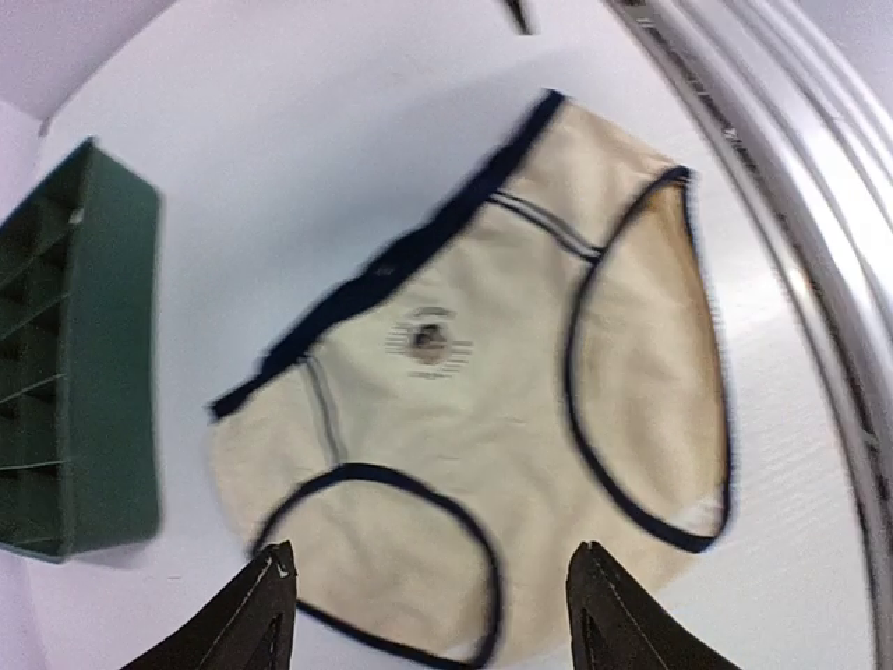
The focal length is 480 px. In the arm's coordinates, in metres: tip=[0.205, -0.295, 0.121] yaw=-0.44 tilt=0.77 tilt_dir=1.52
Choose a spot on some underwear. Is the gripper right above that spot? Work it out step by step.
Underwear: pixel (497, 401)
Where the gripper would land: (525, 505)
Offset right in the picture ≈ -0.012 m
Offset up in the picture ≈ 0.049 m
Picture right, in the arm's axes = (cos(yaw), sin(yaw)) = (cos(-0.44), sin(-0.44)) = (0.905, -0.426)
Picture up, in the arm's axes = (-sin(yaw), cos(yaw)) = (0.426, 0.905)
Move = offset right · picture right + offset up · picture up = -0.012 · (0.905, -0.426) + 0.049 · (0.426, 0.905) = (0.010, 0.049) m
New position = tip + move = (0.205, -0.295) + (0.010, 0.049) = (0.215, -0.246) m
Distance to move = √(0.010² + 0.049²) = 0.050 m
Lined up (within 0.02 m)? 0.050 ≥ 0.02, so no
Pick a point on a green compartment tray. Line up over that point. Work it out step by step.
Green compartment tray: pixel (78, 489)
Where the gripper would land: (525, 505)
Offset right in the picture ≈ -0.242 m
Offset up in the picture ≈ -0.011 m, after correcting for the viewing angle (in raw pixels, the point is above the landing spot)
Picture right, in the arm's axes = (cos(yaw), sin(yaw)) = (cos(-0.44), sin(-0.44)) = (0.905, -0.426)
Picture up, in the arm's axes = (-sin(yaw), cos(yaw)) = (0.426, 0.905)
Move = offset right · picture right + offset up · picture up = -0.242 · (0.905, -0.426) + (-0.011) · (0.426, 0.905) = (-0.224, 0.093) m
New position = tip + move = (0.205, -0.295) + (-0.224, 0.093) = (-0.019, -0.202) m
Distance to move = √((-0.224)² + 0.093²) = 0.243 m
Lined up to begin with (within 0.02 m)? 0.243 ≥ 0.02, so no
